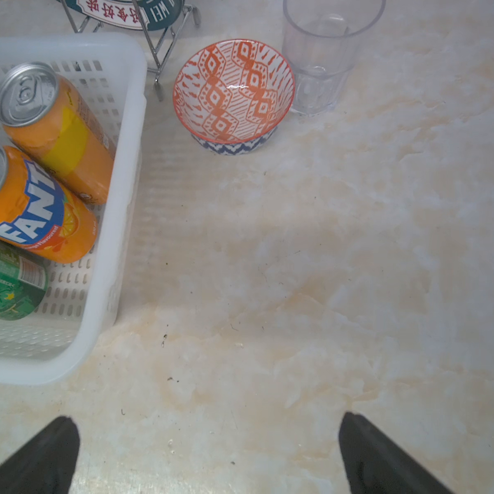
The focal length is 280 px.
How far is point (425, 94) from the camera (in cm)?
29.6
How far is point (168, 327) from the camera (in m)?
0.267
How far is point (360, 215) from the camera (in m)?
0.271
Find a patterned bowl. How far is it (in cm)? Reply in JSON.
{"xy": [235, 81], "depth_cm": 30.3}
